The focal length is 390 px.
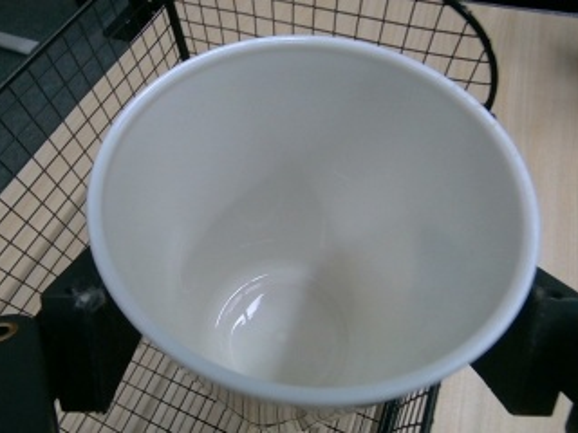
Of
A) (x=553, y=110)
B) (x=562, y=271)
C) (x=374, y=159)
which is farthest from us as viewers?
(x=553, y=110)

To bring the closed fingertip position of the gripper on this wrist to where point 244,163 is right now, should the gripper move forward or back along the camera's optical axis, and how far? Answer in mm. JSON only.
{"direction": "back", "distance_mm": 23}

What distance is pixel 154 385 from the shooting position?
24.4 cm

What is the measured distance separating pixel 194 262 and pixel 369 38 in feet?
1.295

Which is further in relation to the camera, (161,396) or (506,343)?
(161,396)

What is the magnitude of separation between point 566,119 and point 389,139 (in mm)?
360

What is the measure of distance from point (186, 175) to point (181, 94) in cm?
1.9

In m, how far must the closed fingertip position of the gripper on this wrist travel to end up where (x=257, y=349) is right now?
0.043

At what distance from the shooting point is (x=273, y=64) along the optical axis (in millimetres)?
72

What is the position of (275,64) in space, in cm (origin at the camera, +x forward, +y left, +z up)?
(7.2, 0.3, 2.8)

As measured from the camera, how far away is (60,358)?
65mm

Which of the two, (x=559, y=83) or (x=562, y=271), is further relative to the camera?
(x=559, y=83)

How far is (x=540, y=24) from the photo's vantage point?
0.424 metres

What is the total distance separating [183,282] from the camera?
0.095m

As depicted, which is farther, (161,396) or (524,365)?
(161,396)

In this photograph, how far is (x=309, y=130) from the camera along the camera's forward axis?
8.7 centimetres

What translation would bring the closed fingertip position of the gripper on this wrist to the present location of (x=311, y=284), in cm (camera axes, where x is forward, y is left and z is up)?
(2.9, -0.8, -1.7)

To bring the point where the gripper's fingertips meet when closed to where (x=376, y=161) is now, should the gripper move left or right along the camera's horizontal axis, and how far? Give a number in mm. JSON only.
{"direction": "right", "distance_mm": 19}

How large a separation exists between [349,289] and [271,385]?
8.1 cm

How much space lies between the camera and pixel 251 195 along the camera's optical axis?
102 millimetres

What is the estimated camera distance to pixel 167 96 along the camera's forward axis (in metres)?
0.065

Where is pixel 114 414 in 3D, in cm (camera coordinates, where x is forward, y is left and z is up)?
(23.5, 10.9, -12.4)

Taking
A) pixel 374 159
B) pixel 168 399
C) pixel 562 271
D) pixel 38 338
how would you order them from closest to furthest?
pixel 38 338, pixel 374 159, pixel 168 399, pixel 562 271

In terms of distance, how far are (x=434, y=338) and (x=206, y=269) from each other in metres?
0.069

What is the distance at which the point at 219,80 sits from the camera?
0.231 ft

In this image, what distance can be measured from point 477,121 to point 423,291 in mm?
34

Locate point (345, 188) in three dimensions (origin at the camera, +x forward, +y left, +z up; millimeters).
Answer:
(97, -14, 7)
